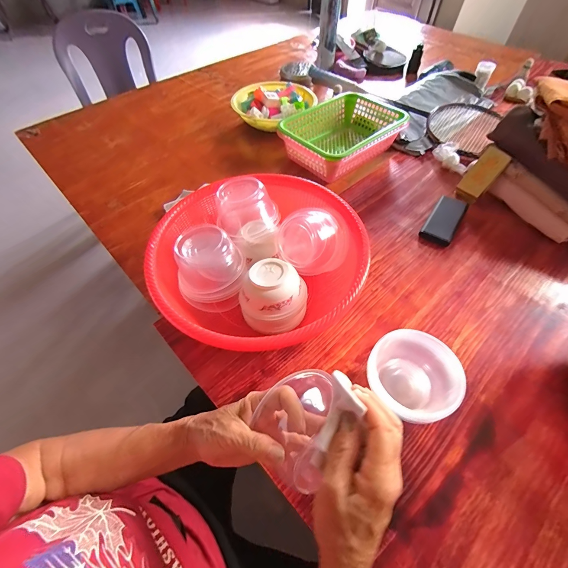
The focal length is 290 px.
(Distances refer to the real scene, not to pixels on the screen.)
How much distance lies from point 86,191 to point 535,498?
100.7 centimetres

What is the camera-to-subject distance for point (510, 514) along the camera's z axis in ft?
1.173

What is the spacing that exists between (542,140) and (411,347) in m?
0.535

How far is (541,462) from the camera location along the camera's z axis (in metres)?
0.387

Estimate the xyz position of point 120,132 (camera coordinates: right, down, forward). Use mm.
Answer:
(-505, -468, 888)

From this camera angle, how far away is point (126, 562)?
246 millimetres

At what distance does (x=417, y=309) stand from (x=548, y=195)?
1.281ft

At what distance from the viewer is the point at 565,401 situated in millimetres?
425

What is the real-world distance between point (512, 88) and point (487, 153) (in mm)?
584

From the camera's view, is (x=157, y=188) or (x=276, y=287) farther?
(x=157, y=188)

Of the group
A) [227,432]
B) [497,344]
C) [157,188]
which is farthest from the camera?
[157,188]

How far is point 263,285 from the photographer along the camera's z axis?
44.1 centimetres

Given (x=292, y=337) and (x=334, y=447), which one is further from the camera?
(x=292, y=337)

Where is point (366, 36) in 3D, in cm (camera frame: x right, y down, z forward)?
(34.0, -101.5, 118.2)

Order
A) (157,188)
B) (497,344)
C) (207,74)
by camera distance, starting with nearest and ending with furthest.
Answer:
(497,344)
(157,188)
(207,74)

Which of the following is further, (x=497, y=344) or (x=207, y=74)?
(x=207, y=74)

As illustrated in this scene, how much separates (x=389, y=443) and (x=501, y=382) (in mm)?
337

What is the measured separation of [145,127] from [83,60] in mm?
673

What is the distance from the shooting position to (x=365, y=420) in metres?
0.242

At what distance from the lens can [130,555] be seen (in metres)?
0.253

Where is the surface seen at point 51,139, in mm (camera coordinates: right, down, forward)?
(-698, -435, 866)

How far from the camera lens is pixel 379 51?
3.725 feet

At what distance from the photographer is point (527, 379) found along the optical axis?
446 millimetres
